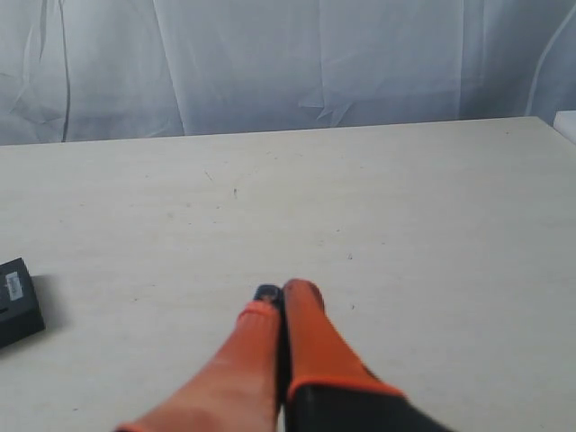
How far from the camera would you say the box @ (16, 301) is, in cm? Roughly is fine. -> 37 cm
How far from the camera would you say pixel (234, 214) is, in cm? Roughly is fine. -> 51 cm
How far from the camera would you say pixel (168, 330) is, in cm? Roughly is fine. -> 37 cm
